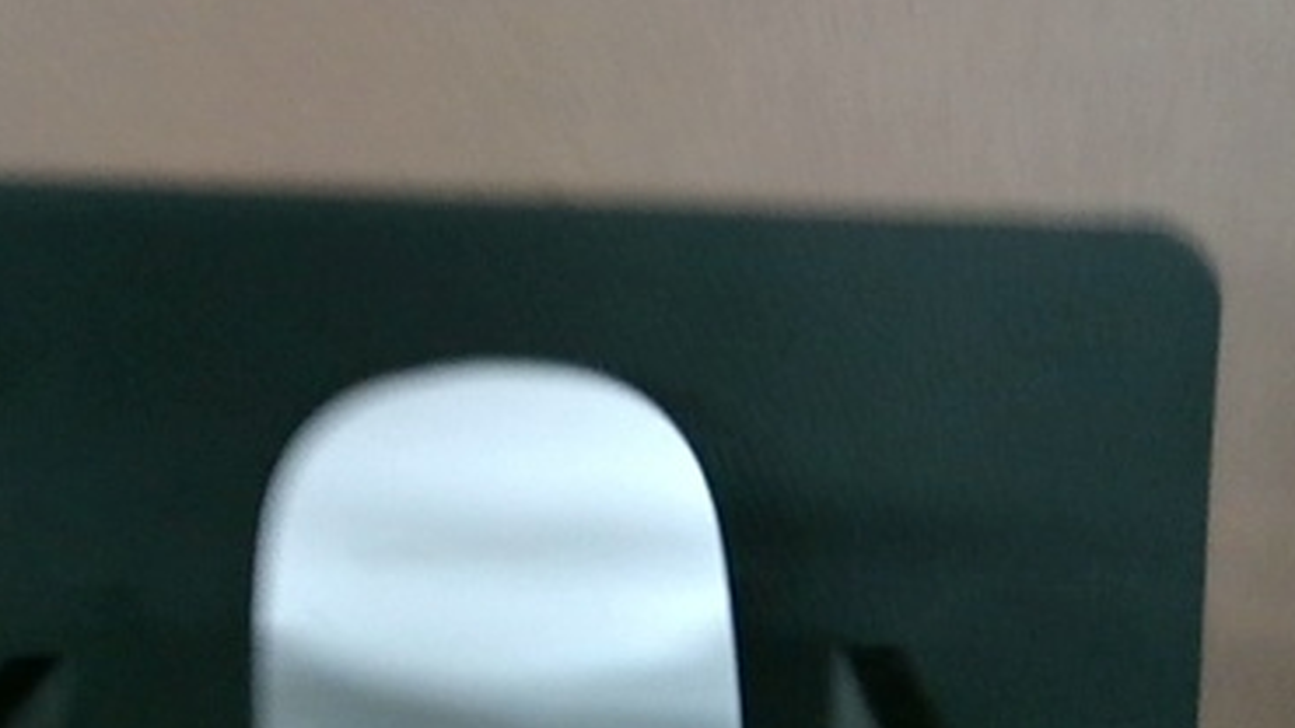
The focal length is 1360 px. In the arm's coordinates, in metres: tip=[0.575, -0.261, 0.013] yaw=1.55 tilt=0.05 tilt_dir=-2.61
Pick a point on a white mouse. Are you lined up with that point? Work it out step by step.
White mouse: at (491, 677)
Going straight down, the gripper lands at: (469, 641)
Gap right in the image ~ 0.003 m
Gap up in the image ~ -0.005 m
Image right, in the arm's axes = (cos(yaw), sin(yaw)) = (cos(1.55), sin(1.55)) = (0.021, 1.000)
Image up, in the arm's axes = (-sin(yaw), cos(yaw)) = (-1.000, 0.021)
Move = gap right * image right + gap up * image up = 0.003 * (0.021, 1.000) + (-0.005) * (-1.000, 0.021) = (0.005, 0.003) m
New position = tip + move = (0.575, -0.261) + (0.005, 0.003) = (0.580, -0.258) m
Length of the move = sqrt(0.005**2 + 0.003**2) = 0.006 m
Lined up (within 0.02 m)? 0.006 < 0.02, so yes
